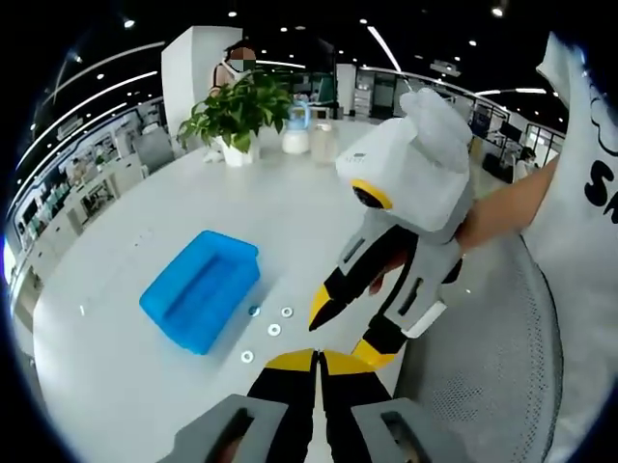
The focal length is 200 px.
How far away from the viewer does the spot at pixel x=443, y=296 sit? Roughly is fine. Looking through the camera, the spot at pixel x=443, y=296 is about 28 cm away.
How much further away from here is the spot at pixel x=239, y=189 than the spot at pixel x=458, y=139? Roughly is fine. The spot at pixel x=239, y=189 is farther from the camera than the spot at pixel x=458, y=139 by 44 cm.
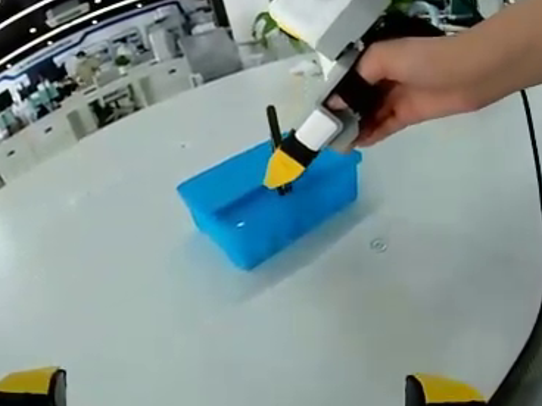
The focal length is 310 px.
How far away from the viewer does the spot at pixel x=302, y=156 sit? Roughly is fine. Looking through the camera, the spot at pixel x=302, y=156 is about 24 cm away.
How much further away from here is the spot at pixel x=5, y=75 than the spot at pixel x=408, y=203? Roughly is fine. The spot at pixel x=5, y=75 is farther from the camera than the spot at pixel x=408, y=203 by 285 cm.
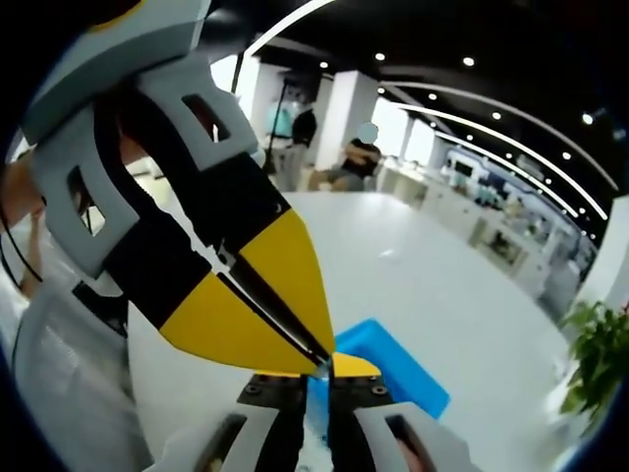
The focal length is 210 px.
How far away from the viewer does the spot at pixel x=313, y=158 sit? Roughly is fine. Looking through the camera, the spot at pixel x=313, y=158 is about 364 cm away.
How much further away from here is the spot at pixel x=400, y=244 than the spot at pixel x=213, y=390? Roughly is fine. The spot at pixel x=400, y=244 is farther from the camera than the spot at pixel x=213, y=390 by 43 cm.
